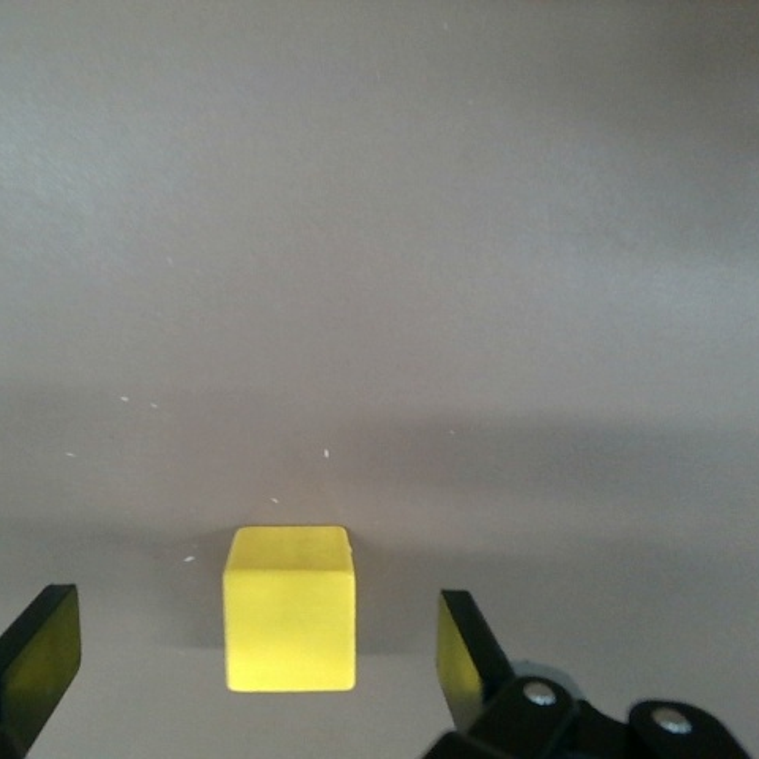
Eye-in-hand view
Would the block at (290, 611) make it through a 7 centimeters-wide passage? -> yes
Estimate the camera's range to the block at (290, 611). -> 9 inches
